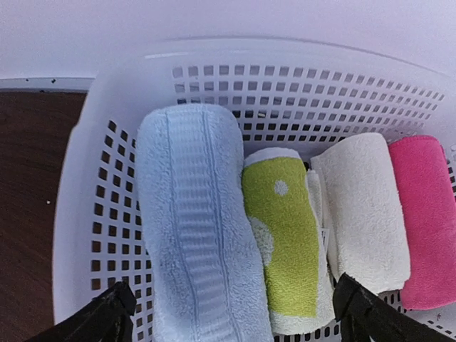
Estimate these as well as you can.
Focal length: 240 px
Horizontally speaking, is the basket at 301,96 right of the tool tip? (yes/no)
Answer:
Yes.
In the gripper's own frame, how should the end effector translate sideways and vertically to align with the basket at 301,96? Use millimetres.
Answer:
Right 53 millimetres / up 68 millimetres.
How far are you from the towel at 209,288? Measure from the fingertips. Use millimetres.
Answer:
30 millimetres.
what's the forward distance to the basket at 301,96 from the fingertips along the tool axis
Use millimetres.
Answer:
124 millimetres.
